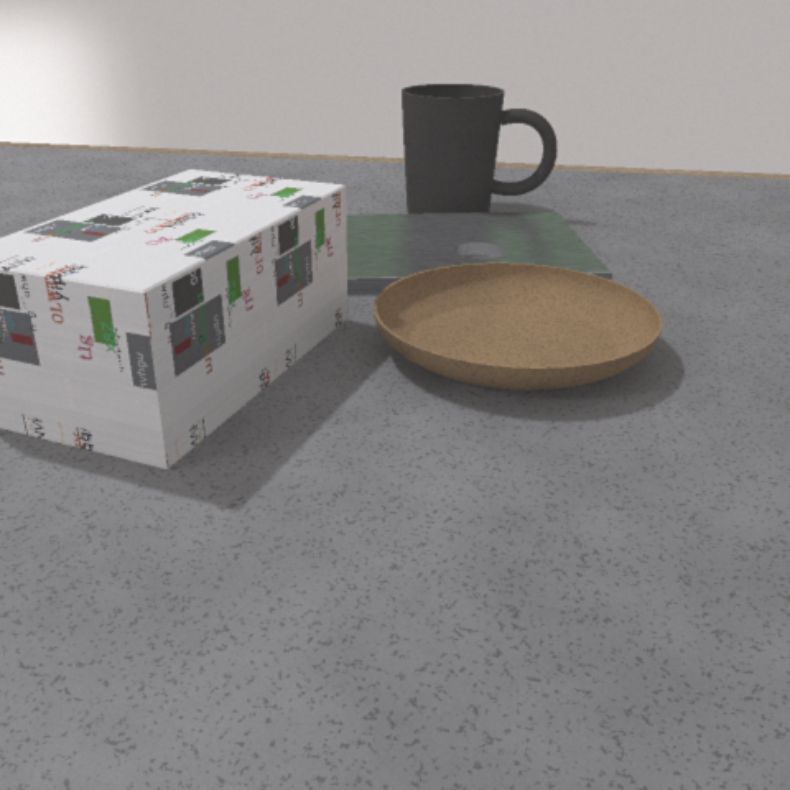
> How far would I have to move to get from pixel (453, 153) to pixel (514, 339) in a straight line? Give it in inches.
9
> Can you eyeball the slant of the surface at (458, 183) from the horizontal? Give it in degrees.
86
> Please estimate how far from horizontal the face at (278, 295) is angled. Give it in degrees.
90
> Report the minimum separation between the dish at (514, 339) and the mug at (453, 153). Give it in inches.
6
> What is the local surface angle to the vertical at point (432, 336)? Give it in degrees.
90
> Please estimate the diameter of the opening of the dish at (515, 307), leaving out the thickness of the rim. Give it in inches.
5
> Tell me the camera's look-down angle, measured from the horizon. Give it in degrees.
27
